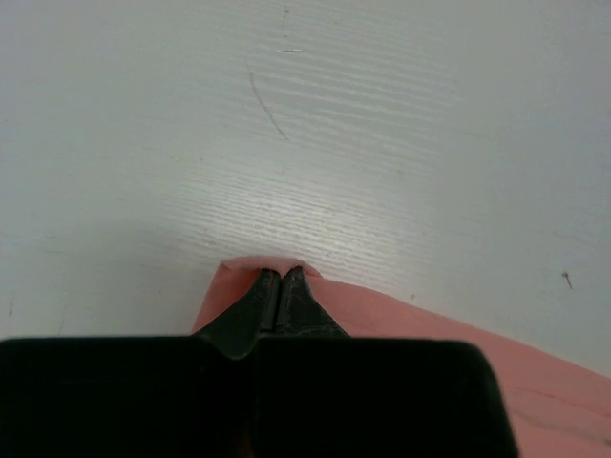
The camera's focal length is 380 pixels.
- Of the salmon-pink t-shirt at pixel [535, 382] and the spot at pixel [337, 327], which has the smaller depth?
- The spot at pixel [337, 327].
- I want to know how far the spot at pixel [587, 377] is from the camera. No need to be exact.
- 20 centimetres.
- From where this photo was taken, how far away is the spot at pixel [323, 80]? No need to be exact.
- 20 centimetres.
- Work out how far the salmon-pink t-shirt at pixel [535, 382] is from the spot at pixel [108, 78]. No need to be exact.
- 27 centimetres.
- How far is the spot at pixel [557, 178] from me, looking through this camera? No need to be exact.
- 21 centimetres.
- Any idea how far the spot at pixel [264, 171] is from the spot at pixel [337, 327]? No need to be exact.
- 12 centimetres.
- In this picture, how far from the camera is the spot at pixel [579, 54]? No need to be exact.
- 22 centimetres.
- Can you tell how far the spot at pixel [108, 78] is from the camera? No need to be exact.
- 19 centimetres.
